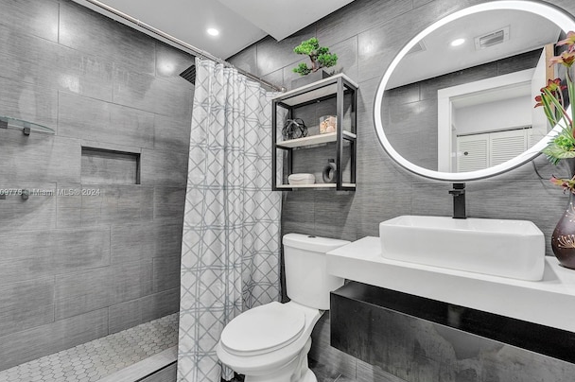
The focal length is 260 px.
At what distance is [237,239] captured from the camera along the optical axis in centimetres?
166

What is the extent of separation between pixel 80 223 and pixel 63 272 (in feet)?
1.07

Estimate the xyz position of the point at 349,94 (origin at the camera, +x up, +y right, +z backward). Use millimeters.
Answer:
(617, 393, -1652)

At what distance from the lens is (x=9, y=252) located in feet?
4.78

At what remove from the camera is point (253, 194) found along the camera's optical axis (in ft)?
6.07

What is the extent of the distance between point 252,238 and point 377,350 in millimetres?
1084

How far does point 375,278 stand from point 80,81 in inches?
86.6

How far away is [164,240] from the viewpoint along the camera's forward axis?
2153 millimetres

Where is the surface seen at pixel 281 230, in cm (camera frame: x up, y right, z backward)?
(-31, -5, -200)

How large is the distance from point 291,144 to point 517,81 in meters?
1.19

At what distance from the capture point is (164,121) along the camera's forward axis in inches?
86.0

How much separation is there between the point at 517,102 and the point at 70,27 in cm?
264

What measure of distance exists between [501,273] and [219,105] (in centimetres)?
156

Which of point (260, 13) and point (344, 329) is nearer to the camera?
point (344, 329)

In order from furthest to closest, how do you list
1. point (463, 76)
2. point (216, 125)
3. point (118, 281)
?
point (118, 281) → point (216, 125) → point (463, 76)

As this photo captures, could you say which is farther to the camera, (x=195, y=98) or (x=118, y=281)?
(x=118, y=281)

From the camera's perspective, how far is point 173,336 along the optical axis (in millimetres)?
1848

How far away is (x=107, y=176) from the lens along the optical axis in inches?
74.9

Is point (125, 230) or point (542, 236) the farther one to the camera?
point (125, 230)

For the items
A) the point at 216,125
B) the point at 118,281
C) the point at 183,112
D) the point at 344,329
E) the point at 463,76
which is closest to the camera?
the point at 344,329

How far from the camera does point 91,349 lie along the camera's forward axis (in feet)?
5.41

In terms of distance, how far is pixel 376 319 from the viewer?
3.25 feet

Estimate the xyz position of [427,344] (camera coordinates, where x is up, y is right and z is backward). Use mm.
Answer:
(-530, 483, -893)
